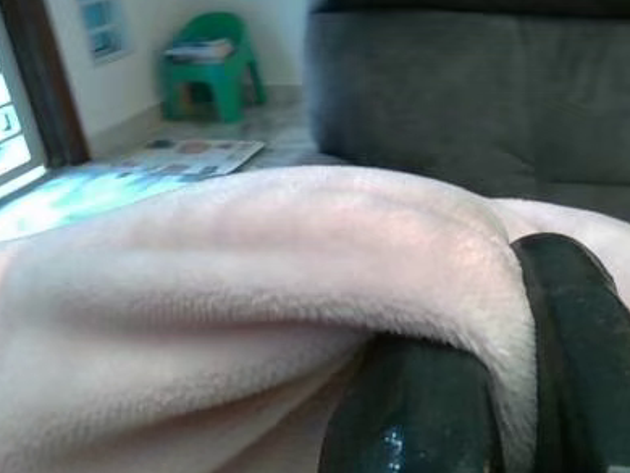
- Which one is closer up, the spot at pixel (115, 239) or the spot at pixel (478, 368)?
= spot at pixel (478, 368)
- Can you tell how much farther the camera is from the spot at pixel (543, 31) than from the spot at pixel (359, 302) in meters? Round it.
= 0.70
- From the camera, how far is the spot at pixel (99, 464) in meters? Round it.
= 0.09
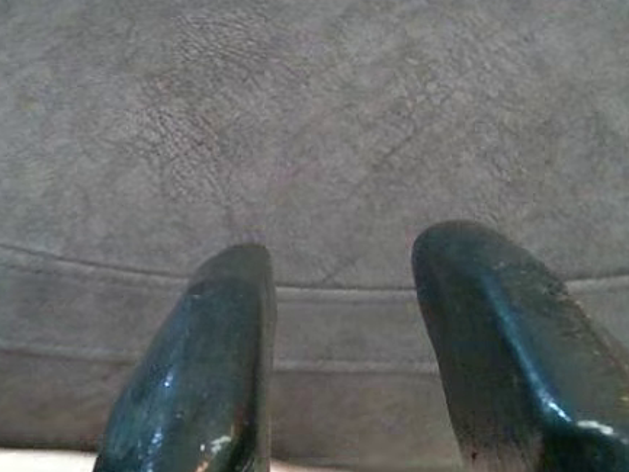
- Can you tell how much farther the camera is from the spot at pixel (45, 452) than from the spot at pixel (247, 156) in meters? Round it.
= 0.04
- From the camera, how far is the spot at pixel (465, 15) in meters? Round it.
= 0.24
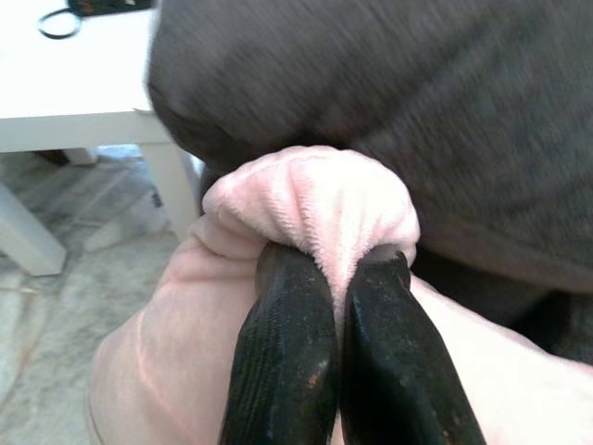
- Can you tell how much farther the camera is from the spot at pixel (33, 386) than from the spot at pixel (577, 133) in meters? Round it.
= 0.47
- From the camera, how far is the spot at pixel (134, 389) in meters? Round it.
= 0.12
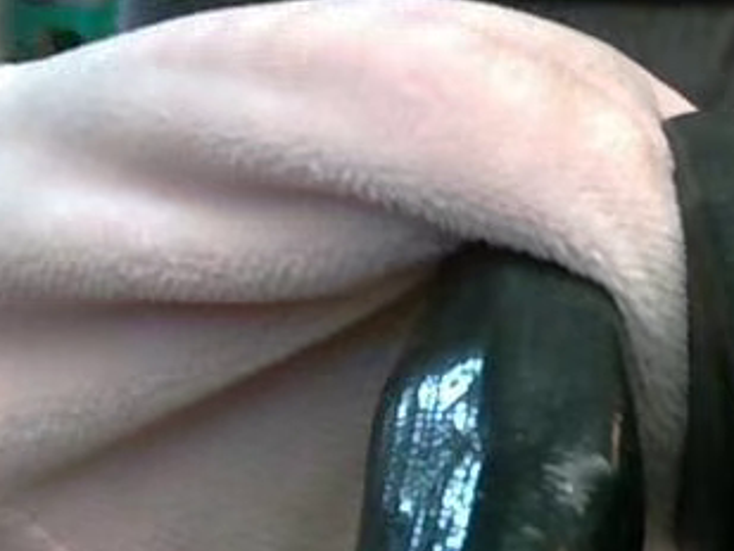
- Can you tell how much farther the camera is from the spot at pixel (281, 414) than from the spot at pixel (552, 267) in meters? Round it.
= 0.02
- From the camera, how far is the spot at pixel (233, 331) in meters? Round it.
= 0.08
